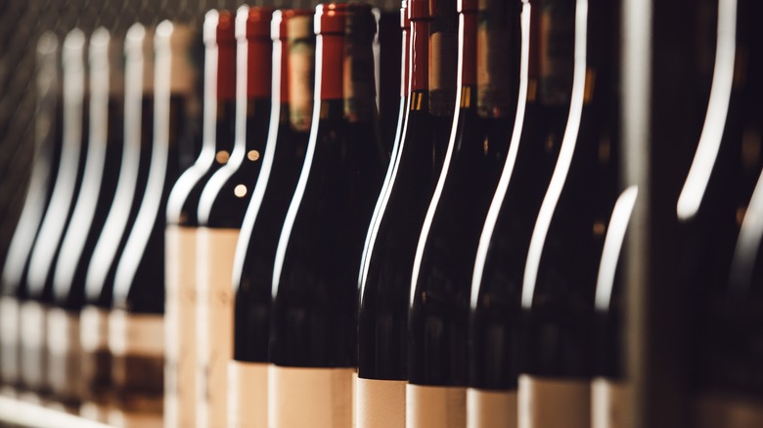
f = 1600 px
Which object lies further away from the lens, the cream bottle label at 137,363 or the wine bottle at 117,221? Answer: wine bottle
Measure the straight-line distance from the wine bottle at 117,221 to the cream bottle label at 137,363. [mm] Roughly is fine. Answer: 254
